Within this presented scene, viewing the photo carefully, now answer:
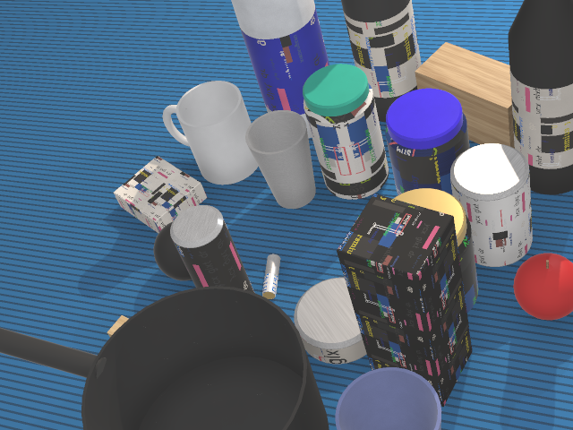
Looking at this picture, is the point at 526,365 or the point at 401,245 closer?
the point at 401,245

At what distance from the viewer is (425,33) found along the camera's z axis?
47.40 inches

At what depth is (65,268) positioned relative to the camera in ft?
3.52

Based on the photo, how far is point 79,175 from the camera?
1.17 m

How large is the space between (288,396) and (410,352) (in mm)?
147

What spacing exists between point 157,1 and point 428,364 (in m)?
0.81

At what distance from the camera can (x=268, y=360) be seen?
92.0cm

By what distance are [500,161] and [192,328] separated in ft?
1.10

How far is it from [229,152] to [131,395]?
0.32 metres

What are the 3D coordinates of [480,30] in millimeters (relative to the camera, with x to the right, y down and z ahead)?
(248, -237, 1184)

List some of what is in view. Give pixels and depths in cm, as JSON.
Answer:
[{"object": "mug", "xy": [218, 139], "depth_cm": 104.8}, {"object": "box", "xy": [408, 290], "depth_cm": 72.5}]

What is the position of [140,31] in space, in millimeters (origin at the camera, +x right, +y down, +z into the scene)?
(-214, -268, 1353)

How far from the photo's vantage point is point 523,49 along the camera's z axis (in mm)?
857

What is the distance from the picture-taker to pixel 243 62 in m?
1.25

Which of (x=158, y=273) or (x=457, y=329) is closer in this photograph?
(x=457, y=329)

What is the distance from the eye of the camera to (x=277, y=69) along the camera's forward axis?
1.04 metres

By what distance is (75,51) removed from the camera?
1.36 m
